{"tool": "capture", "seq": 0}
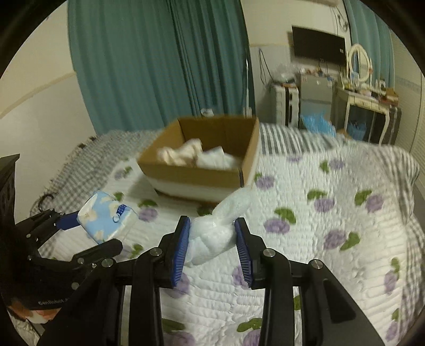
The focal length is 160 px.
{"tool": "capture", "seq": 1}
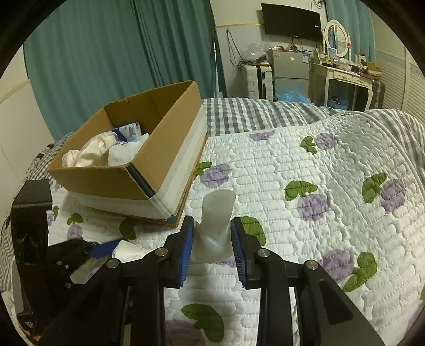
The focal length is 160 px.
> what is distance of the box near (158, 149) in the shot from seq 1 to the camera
14.3 cm.
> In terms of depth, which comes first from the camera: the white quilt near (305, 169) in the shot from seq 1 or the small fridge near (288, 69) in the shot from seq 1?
The white quilt.
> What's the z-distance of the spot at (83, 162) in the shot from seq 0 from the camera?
51.3 cm.
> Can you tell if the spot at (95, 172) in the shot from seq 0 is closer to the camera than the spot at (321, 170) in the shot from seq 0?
Nope.
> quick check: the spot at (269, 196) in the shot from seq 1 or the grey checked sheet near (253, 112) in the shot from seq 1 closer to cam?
The spot at (269, 196) in the shot from seq 1.
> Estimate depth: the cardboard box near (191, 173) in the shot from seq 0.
27.2 cm.
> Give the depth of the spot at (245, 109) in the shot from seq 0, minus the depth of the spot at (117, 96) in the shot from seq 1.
73.5 cm.
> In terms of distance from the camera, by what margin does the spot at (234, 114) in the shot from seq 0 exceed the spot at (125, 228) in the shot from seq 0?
205.3 cm.
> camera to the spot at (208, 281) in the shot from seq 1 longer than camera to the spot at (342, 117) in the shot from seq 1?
Nope.
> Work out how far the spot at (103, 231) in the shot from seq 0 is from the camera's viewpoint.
13.0 cm.
